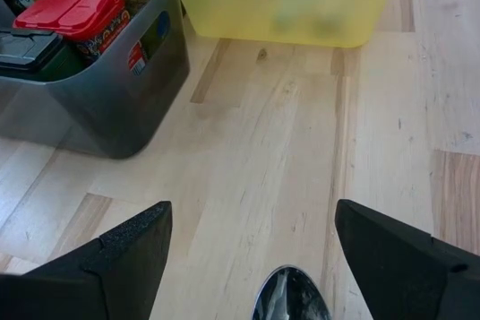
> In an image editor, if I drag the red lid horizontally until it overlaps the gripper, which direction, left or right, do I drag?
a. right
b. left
a
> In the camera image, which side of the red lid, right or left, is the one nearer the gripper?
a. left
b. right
b
